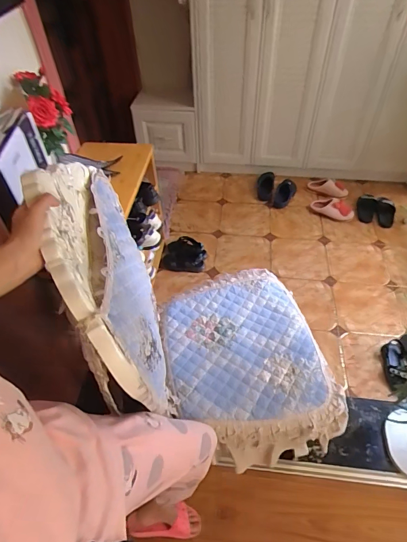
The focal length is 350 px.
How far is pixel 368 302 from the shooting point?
5.409 ft

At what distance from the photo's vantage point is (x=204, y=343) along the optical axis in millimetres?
1024

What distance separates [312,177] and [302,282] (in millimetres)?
800

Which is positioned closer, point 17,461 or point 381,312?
point 17,461

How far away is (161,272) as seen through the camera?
178.4cm

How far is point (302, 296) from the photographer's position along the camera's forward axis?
1702mm

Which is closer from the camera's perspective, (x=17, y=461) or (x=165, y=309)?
(x=17, y=461)

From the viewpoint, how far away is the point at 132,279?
72.9 cm

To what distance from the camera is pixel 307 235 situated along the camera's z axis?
1.913 metres

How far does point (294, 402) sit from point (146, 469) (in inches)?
17.21

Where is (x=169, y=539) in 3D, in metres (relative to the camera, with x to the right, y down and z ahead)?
(-0.107, 0.852, 1.121)

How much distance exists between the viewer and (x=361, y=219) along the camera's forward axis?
197.4 cm

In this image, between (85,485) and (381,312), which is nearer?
(85,485)

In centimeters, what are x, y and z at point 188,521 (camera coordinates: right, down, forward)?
(-4.8, 79.0, 111.6)

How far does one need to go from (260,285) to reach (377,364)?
28.00 inches

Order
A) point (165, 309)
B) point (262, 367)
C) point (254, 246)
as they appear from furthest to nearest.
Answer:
point (254, 246)
point (165, 309)
point (262, 367)

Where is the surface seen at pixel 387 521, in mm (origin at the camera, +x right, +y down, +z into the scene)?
(593, 805, 1138)

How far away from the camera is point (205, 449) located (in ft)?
2.553

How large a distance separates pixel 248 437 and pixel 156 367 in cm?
35.7

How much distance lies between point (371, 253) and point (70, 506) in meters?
1.853

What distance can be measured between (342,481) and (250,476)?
1.022ft

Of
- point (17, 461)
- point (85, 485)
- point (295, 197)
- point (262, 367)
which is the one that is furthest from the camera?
point (295, 197)

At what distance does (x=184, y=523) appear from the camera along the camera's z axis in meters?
1.109
